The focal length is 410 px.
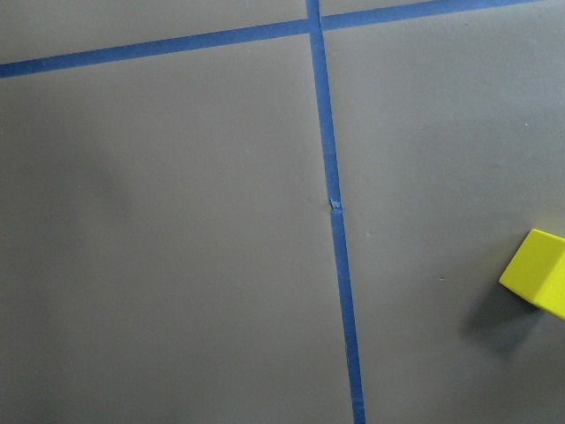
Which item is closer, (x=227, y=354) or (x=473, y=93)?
(x=473, y=93)

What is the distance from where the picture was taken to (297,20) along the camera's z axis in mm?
296

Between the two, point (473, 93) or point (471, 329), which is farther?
point (471, 329)

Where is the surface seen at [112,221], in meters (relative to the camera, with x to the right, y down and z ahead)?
(-0.133, 0.005, 0.321)

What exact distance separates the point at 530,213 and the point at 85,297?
1.169 ft

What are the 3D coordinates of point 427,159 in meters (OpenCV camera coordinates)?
(0.109, -0.042, 0.310)

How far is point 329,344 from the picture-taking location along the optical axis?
1.094 feet

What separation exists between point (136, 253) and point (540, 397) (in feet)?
1.15

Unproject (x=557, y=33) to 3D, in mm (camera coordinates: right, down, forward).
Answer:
(199, -131, 295)

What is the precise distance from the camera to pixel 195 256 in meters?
0.32

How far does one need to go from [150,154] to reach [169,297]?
0.11 metres

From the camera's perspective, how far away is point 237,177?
31.4 cm

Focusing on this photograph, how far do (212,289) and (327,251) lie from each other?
96mm

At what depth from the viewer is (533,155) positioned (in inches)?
12.16

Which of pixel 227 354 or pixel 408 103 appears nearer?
pixel 408 103

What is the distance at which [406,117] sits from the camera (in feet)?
1.00

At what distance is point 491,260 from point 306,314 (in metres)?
0.15

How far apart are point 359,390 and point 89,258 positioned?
0.24 metres

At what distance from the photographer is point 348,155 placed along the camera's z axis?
31.1 cm

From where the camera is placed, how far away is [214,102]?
1.004ft

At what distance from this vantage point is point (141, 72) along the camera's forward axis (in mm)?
304
